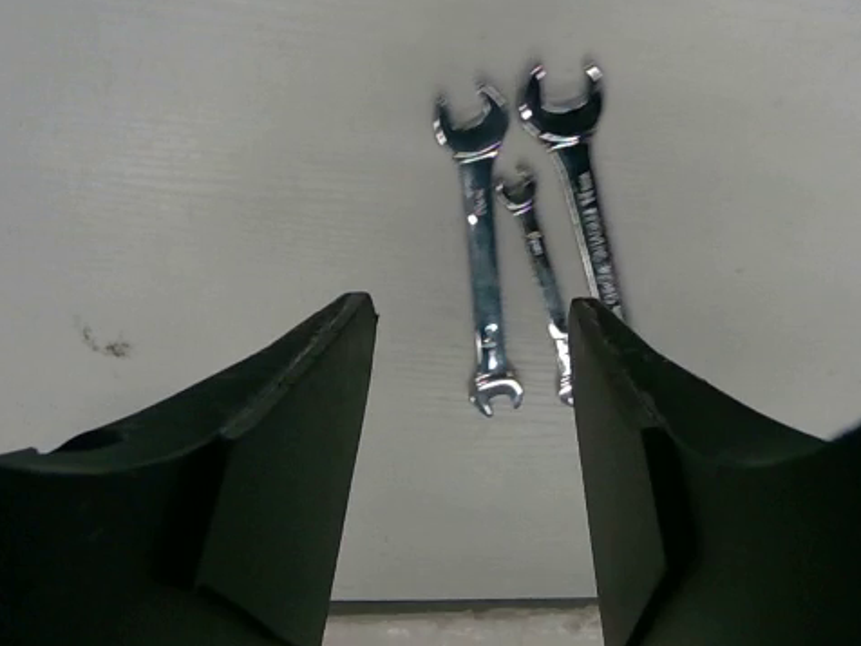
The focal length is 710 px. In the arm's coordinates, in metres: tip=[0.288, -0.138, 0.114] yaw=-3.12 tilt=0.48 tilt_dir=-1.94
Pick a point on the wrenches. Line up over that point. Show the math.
Wrenches: at (482, 308)
Going straight down, the gripper lands at: (422, 158)
Error right in the picture ≈ 0.020 m
Error up in the picture ≈ -0.059 m
Picture right, in the arm's axes = (cos(yaw), sin(yaw)) = (cos(-3.12), sin(-3.12)) = (-1.000, -0.022)
Picture up, in the arm's axes = (-sin(yaw), cos(yaw)) = (0.022, -1.000)
Move = error right * picture right + error up * picture up = 0.020 * (-1.000, -0.022) + (-0.059) * (0.022, -1.000) = (-0.021, 0.059) m
Target = tip + move = (0.288, -0.138) + (-0.021, 0.059) = (0.267, -0.079) m
Length of the move = sqrt((-0.021)^2 + 0.059^2) = 0.063 m
Lined up to begin with (within 0.02 m)? 0.063 >= 0.02, so no
